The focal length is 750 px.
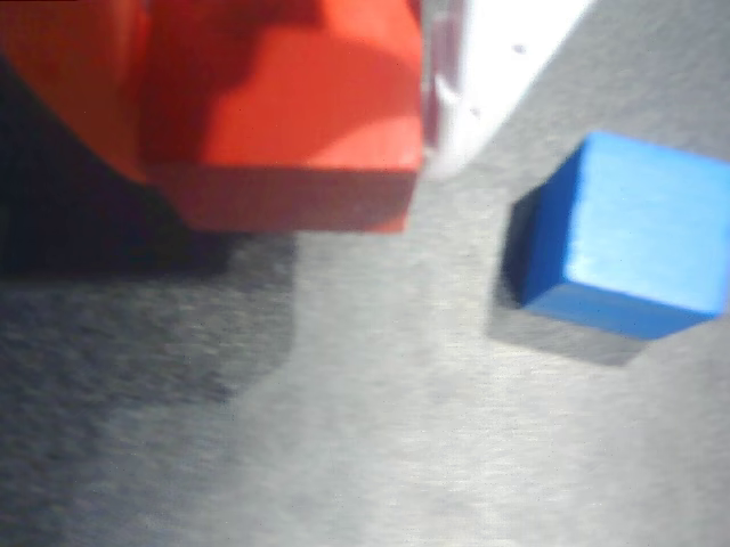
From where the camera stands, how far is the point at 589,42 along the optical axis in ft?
0.33

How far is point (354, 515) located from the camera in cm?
8.3

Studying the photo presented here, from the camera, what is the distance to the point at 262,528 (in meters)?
0.08

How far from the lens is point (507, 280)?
92mm
